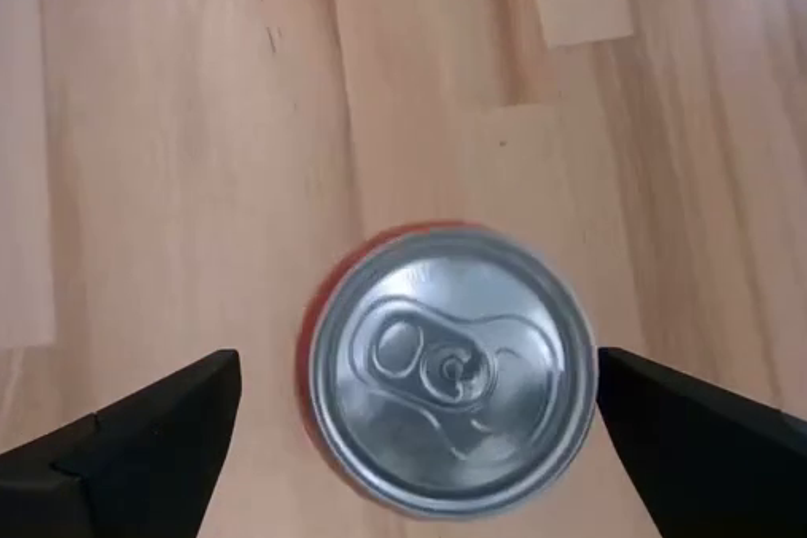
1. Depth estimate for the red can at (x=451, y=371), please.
around 10.0 centimetres
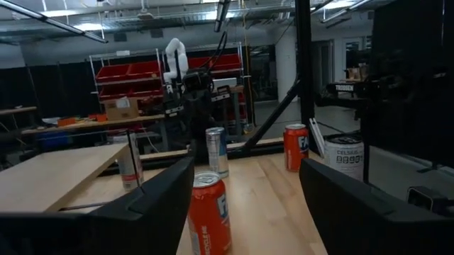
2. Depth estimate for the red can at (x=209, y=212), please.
around 32.9 centimetres
